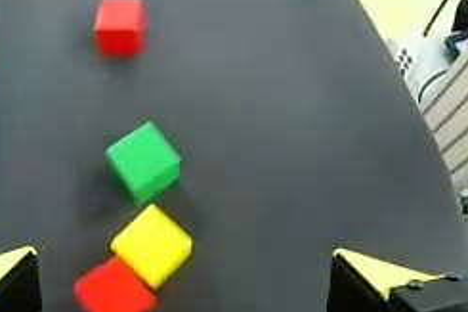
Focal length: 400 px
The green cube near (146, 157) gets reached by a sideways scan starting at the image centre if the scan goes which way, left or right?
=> left
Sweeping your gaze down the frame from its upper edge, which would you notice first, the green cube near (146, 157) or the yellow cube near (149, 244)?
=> the green cube
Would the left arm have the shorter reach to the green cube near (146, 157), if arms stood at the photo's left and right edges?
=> yes
